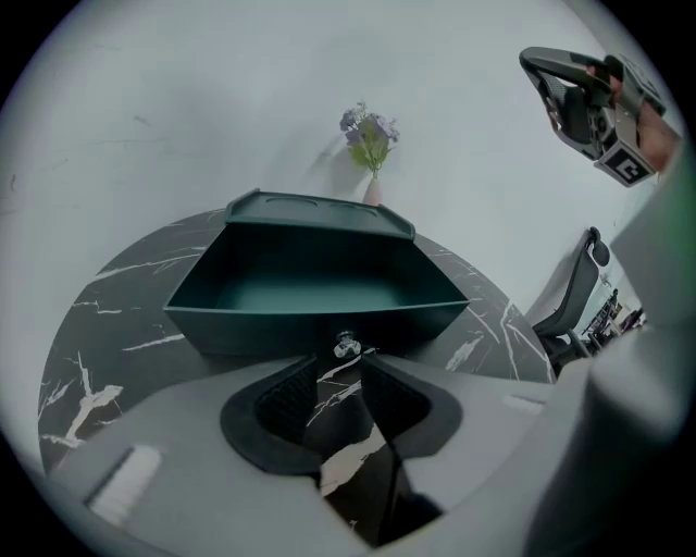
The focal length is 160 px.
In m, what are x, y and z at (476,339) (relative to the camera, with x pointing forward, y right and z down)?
(0.178, 0.175, 0.085)

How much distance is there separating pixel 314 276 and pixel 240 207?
0.468 ft

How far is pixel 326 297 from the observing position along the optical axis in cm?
19.7

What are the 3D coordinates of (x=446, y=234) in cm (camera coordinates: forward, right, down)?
(55.7, 37.8, -16.1)

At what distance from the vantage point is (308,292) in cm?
19.8

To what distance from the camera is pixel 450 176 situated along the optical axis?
0.438 meters

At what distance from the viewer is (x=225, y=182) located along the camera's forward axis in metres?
0.423

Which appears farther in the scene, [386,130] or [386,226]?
[386,130]

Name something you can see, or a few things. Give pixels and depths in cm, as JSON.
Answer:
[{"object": "flower vase", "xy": [371, 139], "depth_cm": 34.5}, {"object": "box", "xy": [318, 209], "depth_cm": 24.4}]

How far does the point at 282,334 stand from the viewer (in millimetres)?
106

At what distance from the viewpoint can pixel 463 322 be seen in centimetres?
20.3

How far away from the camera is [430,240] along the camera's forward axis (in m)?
0.482

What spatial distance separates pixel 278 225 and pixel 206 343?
0.140 meters

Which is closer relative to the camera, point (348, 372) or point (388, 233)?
point (348, 372)

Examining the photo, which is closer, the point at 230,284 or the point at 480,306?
the point at 230,284

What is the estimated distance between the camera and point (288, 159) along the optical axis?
0.457 meters

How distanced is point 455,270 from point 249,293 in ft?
1.324

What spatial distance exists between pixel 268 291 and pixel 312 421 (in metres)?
0.144
